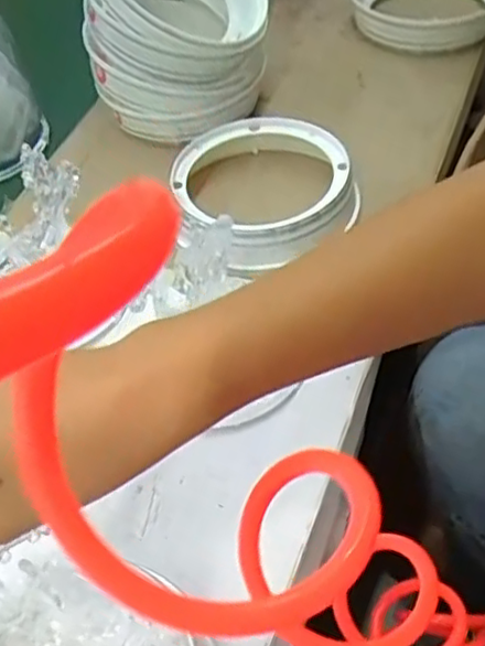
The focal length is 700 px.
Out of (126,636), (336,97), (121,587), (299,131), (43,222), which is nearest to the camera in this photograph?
(121,587)

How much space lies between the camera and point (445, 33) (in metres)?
0.69

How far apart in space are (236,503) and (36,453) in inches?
11.26

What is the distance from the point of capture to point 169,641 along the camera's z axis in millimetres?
317

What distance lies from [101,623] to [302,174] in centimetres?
43.5

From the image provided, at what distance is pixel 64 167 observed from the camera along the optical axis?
1.592 feet

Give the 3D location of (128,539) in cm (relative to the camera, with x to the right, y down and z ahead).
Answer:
(-6.8, 12.9, 39.8)

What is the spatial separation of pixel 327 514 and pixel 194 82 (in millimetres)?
376

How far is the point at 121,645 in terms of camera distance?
308mm

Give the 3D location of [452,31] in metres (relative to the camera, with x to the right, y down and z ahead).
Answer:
(0.188, -0.259, 0.680)

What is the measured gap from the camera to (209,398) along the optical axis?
0.22 metres

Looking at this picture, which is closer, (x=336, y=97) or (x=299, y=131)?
(x=299, y=131)

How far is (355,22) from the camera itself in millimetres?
757

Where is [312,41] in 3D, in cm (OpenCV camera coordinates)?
(6.9, -28.0, 75.2)

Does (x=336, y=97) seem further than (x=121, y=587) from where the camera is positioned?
Yes

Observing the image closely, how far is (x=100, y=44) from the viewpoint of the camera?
0.61m

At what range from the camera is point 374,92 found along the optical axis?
68.5 cm

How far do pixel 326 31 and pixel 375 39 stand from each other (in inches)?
2.40

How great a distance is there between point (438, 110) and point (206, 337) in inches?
19.63

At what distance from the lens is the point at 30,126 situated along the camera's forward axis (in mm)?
693

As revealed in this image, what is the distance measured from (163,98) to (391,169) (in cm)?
21.1

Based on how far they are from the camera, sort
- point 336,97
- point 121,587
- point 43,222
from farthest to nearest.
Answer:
point 336,97 > point 43,222 > point 121,587
